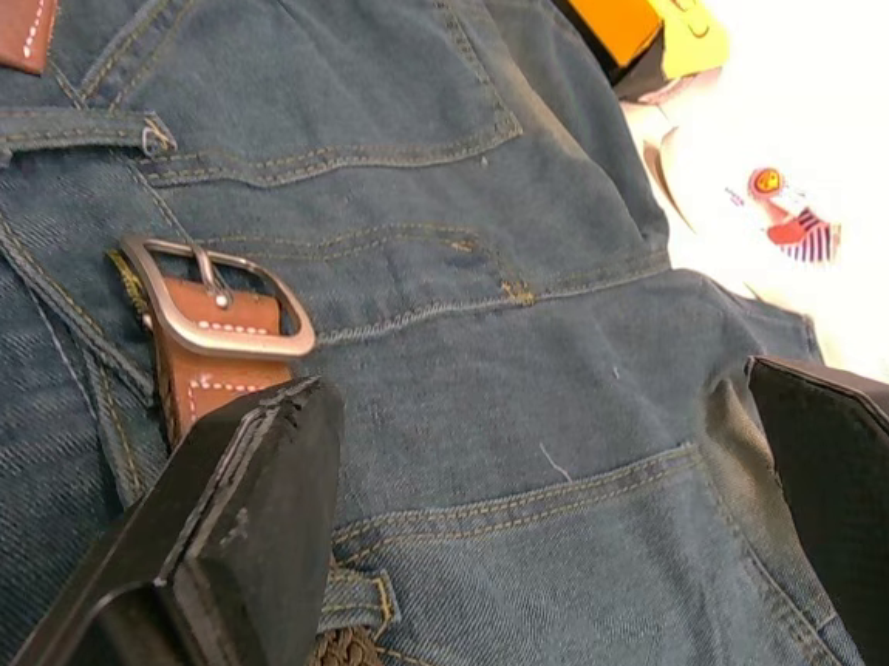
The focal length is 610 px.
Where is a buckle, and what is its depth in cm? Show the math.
Pixel: (204, 340)
Opposite edges: (145, 290), (308, 318)
Apparent span = sqrt((308 - 145)^2 + (318 - 290)^2) = 165 px
Actual span: about 4.2 cm
Distance = focal length * actual span / apparent span = 610 * 4.2 / 165 = 15.5 cm
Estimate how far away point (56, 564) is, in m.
0.12
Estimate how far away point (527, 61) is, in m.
0.39
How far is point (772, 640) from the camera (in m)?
0.25
